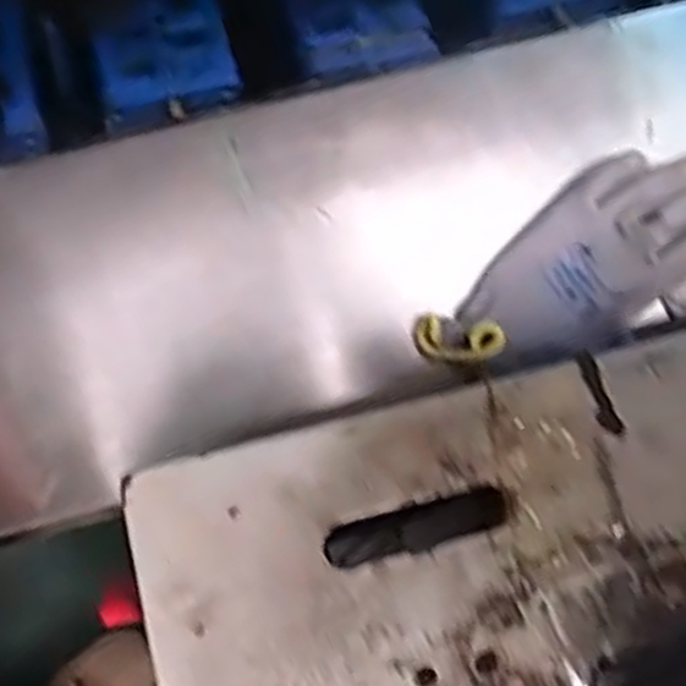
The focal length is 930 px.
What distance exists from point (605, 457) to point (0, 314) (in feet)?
1.214

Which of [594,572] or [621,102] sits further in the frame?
[621,102]

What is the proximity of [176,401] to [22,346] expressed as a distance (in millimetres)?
103

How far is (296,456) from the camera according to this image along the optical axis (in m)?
0.397

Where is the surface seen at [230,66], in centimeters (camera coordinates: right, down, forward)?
(-7.8, -19.2, 63.8)

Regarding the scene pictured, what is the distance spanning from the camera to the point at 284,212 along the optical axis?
581mm

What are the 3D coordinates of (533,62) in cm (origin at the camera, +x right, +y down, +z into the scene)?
(12.5, -18.3, 60.7)

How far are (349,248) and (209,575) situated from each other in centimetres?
24.9

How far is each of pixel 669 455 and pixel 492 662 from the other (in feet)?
0.380

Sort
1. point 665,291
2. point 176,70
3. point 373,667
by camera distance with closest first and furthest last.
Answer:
1. point 373,667
2. point 665,291
3. point 176,70

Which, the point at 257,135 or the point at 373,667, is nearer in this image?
the point at 373,667

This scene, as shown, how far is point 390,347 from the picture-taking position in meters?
0.557

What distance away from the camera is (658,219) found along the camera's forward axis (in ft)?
1.813

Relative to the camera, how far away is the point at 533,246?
0.572 meters

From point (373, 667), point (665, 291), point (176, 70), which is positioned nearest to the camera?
point (373, 667)

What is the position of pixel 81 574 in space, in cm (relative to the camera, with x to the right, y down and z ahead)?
(-34.8, 30.6, 124.4)

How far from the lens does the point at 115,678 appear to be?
3.736ft

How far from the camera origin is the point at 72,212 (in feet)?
1.910

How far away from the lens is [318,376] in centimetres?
55.5

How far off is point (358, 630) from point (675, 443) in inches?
6.19

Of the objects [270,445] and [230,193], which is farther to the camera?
[230,193]

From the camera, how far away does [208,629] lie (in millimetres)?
383

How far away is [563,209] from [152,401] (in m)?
0.276
